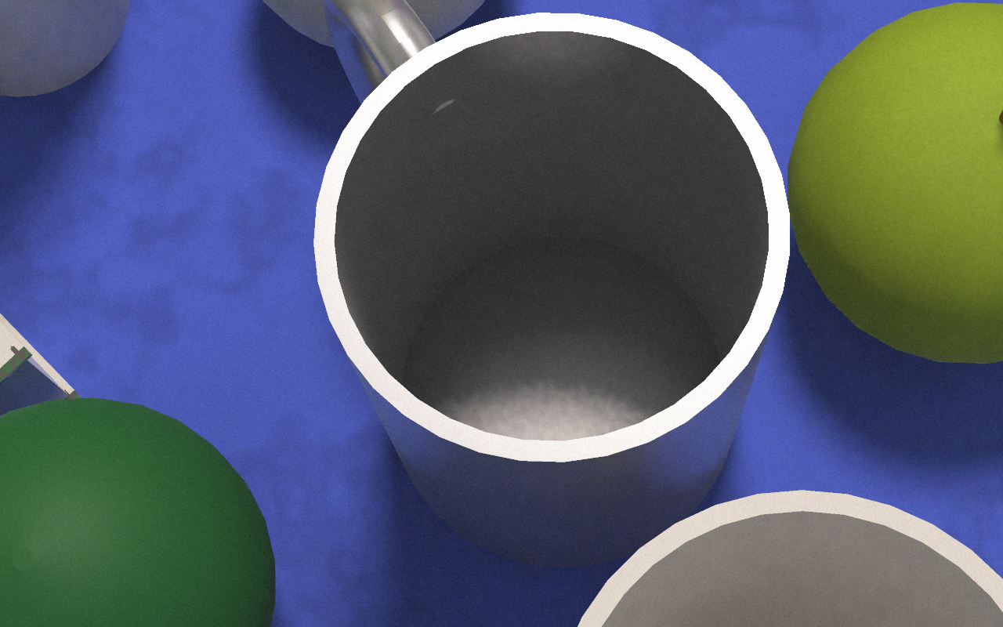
Q: Who is nearer to the camera, the spot at [602, 327] or the spot at [635, 483]?
A: spot at [635, 483]
Q: Along the viewing direction, how far away is the mug at [548, 270] in mm? Just the number.
A: 348
Q: Give the depth of the spot at [764, 266] relative to the camera. I need it in mm. Just the number.
A: 255
